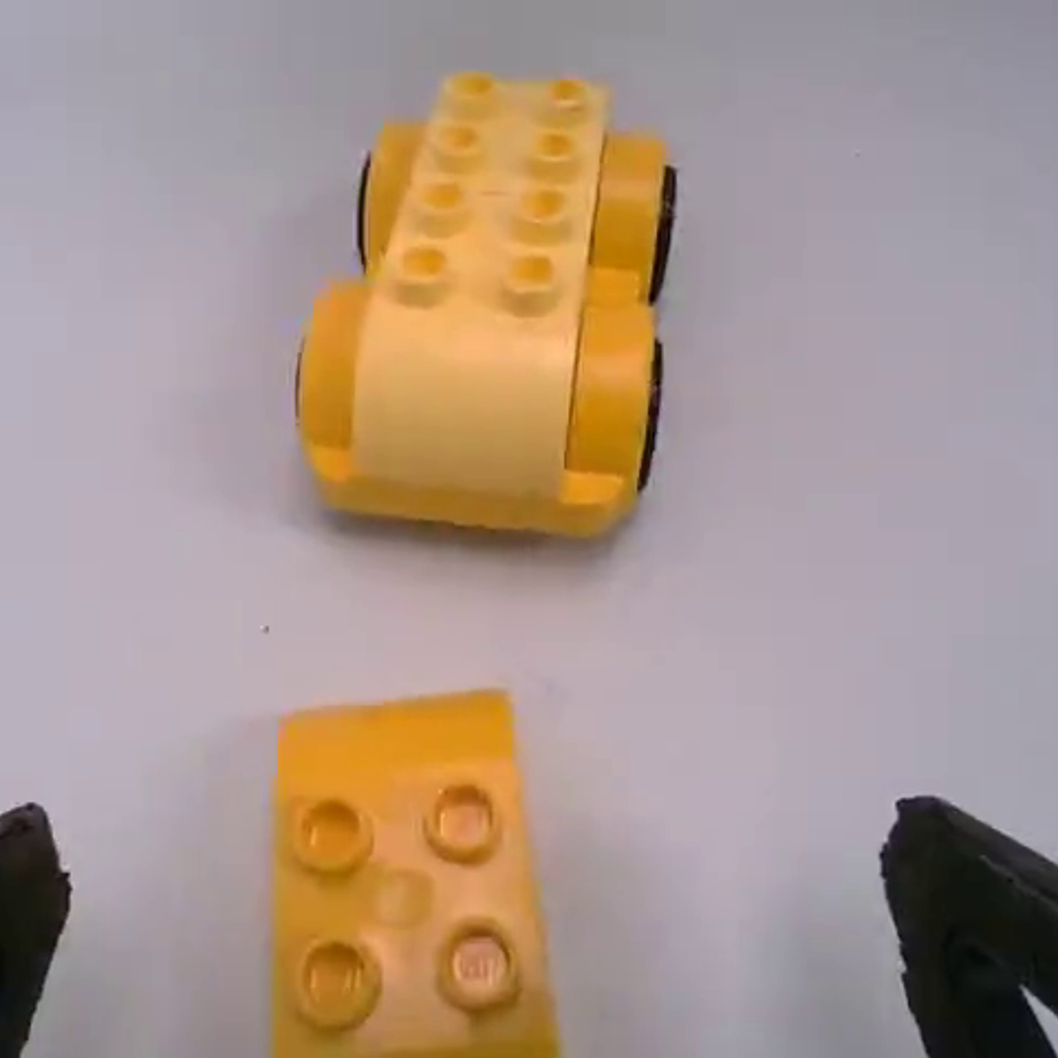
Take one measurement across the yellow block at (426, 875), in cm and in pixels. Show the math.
Actual size: about 3.1 cm
Edges: (274, 875), (532, 875)
Apparent size = 532 - 274 = 258 px
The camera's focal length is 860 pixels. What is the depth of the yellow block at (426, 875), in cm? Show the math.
Depth = focal length * actual size / apparent size = 860 * 3.1 / 258 = 10.3 cm
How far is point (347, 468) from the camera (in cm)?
14.0
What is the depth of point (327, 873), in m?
0.103
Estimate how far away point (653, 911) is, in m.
0.121
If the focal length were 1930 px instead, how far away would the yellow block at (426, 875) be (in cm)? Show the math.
Depth = focal length * actual size / apparent size = 1930 * 3.1 / 258 = 23.2 cm
